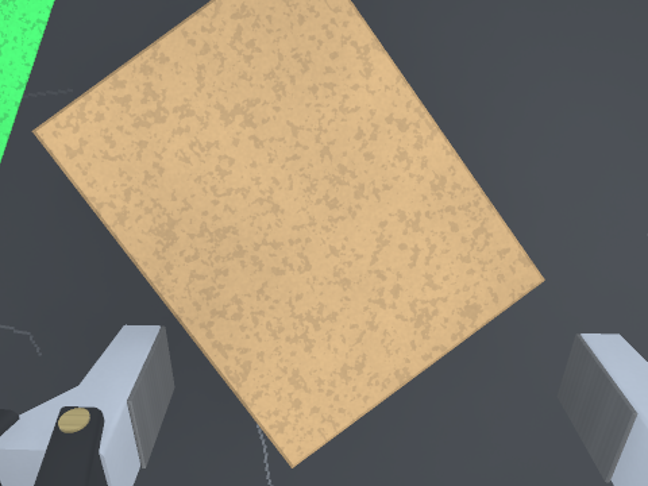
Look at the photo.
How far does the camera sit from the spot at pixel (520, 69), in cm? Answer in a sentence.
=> From the lens, the spot at pixel (520, 69) is about 12.5 centimeters away.
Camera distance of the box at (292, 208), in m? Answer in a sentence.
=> Seen from the camera, the box at (292, 208) lies at a depth of 0.097 meters.
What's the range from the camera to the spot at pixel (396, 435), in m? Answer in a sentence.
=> In camera coordinates, the spot at pixel (396, 435) has a depth of 0.127 meters.
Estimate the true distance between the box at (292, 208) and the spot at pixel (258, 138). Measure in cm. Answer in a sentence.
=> Measured in 3D, the distance from the box at (292, 208) to the spot at pixel (258, 138) is 1.5 centimeters.
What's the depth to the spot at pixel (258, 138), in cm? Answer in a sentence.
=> The spot at pixel (258, 138) has a depth from the camera of 9.6 centimeters.
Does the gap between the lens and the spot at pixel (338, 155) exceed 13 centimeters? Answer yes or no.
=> no
